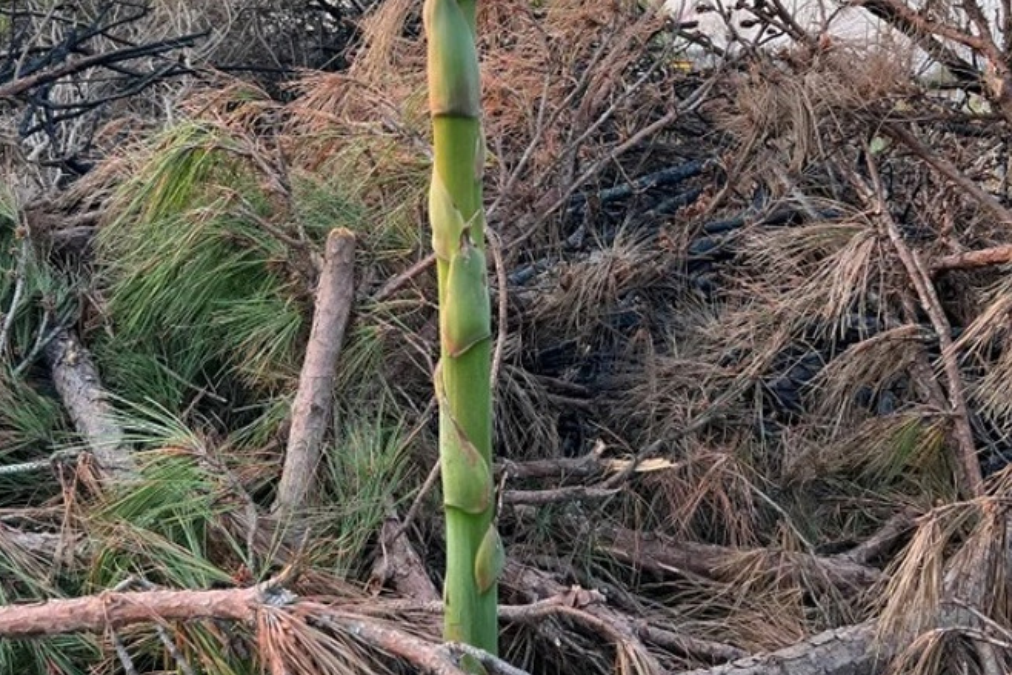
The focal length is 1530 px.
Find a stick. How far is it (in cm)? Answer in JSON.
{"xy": [317, 372], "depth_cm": 123.6}
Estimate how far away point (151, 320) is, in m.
1.373
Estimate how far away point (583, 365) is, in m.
1.542
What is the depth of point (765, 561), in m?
1.260
